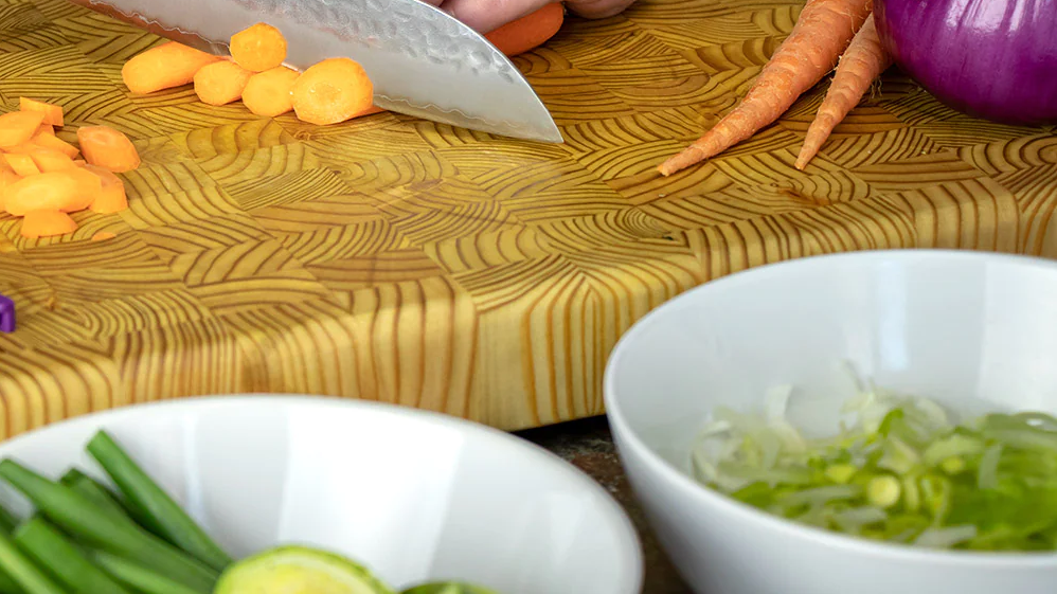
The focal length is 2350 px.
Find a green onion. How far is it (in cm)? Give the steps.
Location: (155, 502)
Opposite edges: (90, 438), (224, 569)
Apparent size = √((224 - 90)² + (569 - 438)²) = 187 px
Actual size ≈ 4.2 cm
Depth = focal length · actual size / apparent size = 2350 · 4.2 / 187 = 52.8 cm
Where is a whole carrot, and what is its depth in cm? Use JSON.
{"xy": [800, 47], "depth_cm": 74.6}
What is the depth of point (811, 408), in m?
0.582
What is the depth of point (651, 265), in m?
0.645
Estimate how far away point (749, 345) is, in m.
0.584
